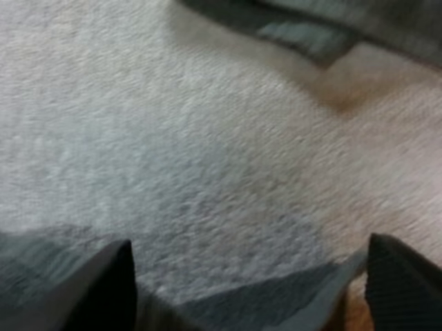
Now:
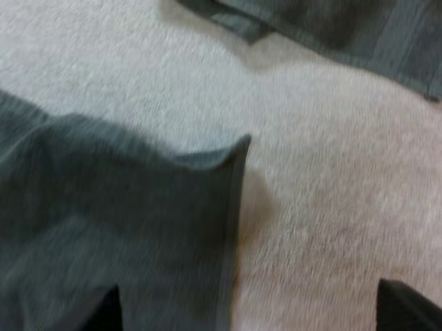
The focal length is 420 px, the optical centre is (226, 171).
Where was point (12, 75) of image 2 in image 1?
out of view
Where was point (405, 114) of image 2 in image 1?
out of view
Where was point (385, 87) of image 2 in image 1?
out of view
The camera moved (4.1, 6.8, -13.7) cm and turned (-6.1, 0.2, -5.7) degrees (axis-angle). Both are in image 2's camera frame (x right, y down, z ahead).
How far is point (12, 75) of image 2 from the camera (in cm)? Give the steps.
In image 1: out of view, so can't triangulate
Depth: about 35.1 cm
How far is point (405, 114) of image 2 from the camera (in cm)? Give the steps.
In image 1: out of view, so can't triangulate
Depth: about 33.6 cm
